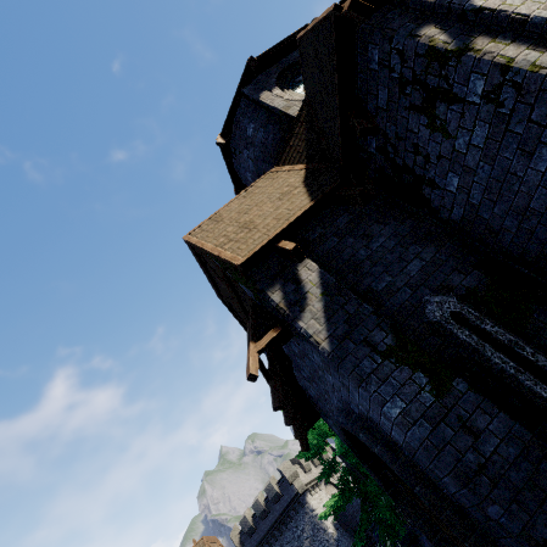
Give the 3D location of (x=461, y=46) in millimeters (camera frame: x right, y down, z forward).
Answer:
(2195, -2671, 4441)

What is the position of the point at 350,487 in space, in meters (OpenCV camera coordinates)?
(3.21, 8.97, 18.00)

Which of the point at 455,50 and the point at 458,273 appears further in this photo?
the point at 458,273

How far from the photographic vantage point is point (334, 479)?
4960 centimetres

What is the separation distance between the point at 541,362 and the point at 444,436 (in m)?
1.64

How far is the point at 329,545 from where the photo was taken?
42.2m

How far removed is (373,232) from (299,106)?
5.28 metres

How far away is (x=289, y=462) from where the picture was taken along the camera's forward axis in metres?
45.3

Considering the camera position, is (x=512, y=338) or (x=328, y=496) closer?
(x=512, y=338)

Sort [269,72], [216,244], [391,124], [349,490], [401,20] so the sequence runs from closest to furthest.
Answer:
1. [401,20]
2. [391,124]
3. [216,244]
4. [269,72]
5. [349,490]

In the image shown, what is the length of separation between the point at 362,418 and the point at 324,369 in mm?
1229

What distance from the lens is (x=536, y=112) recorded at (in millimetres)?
4275

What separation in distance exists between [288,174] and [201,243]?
2709mm

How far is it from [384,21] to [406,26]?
1.12 feet

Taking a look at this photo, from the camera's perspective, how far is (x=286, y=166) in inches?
383

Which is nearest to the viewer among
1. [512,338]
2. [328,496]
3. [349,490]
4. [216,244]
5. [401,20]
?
[401,20]

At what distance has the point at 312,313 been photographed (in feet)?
20.0

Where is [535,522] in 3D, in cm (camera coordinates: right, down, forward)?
(266, 250, 449)

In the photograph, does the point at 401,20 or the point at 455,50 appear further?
the point at 401,20

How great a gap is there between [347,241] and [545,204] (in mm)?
2836

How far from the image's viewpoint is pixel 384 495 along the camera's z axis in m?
16.9

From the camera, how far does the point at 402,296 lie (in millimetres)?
6224

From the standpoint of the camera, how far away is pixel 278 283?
255 inches
